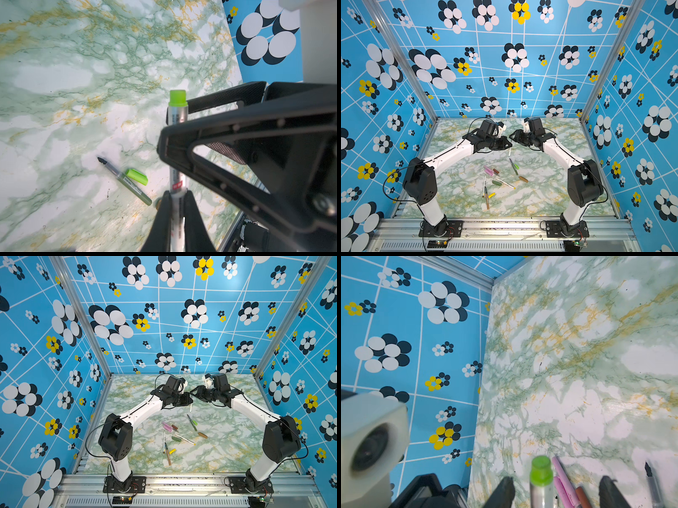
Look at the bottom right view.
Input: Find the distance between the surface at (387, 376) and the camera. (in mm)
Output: 640 mm
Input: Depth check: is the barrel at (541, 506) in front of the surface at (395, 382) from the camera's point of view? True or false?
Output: true
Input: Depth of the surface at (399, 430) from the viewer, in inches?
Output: 4.0 in
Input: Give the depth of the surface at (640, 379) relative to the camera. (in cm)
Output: 21.1 cm
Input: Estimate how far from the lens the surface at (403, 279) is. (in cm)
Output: 63.5 cm
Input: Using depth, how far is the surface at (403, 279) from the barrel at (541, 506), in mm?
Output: 716 mm
